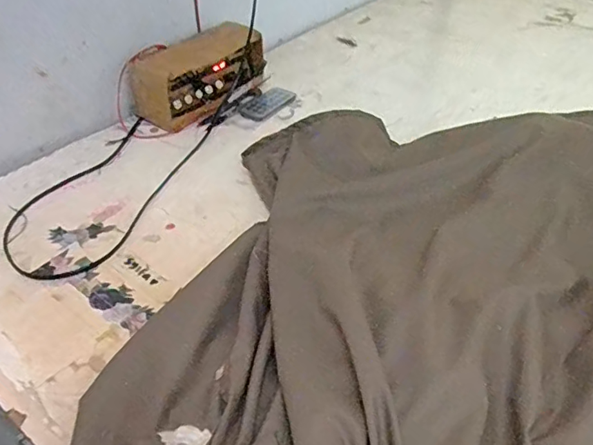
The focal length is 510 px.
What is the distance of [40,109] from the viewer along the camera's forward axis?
596 mm

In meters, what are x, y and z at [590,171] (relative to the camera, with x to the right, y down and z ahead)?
(0.279, -0.048, 0.483)

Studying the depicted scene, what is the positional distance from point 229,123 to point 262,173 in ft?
0.470

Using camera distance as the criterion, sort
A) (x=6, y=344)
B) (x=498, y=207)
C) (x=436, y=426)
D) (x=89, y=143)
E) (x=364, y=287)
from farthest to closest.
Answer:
(x=89, y=143), (x=498, y=207), (x=6, y=344), (x=364, y=287), (x=436, y=426)

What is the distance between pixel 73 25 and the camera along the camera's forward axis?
56.7 cm

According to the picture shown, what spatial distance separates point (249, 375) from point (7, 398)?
0.190m

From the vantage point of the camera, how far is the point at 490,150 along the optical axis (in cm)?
51.5

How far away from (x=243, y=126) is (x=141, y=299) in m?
0.292

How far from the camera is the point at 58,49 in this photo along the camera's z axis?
1.860 feet

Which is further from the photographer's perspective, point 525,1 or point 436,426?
point 525,1

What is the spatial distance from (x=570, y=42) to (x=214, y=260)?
738 mm

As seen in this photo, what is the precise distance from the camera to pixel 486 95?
0.721m

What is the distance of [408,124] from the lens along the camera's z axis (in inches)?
26.41

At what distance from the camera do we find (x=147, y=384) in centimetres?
36.0

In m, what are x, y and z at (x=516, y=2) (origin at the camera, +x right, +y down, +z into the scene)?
(0.427, -0.426, 0.988)

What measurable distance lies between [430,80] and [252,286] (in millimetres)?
493

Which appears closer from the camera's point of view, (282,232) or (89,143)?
(282,232)

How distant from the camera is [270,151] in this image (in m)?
0.580

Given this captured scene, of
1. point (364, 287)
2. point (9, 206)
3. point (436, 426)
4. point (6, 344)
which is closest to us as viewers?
point (436, 426)

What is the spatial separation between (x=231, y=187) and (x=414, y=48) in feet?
1.484

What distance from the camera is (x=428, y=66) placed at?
0.789 meters

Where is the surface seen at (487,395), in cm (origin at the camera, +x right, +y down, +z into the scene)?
(11.6, 10.5, 30.9)

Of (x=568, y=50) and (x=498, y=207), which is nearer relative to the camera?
(x=498, y=207)
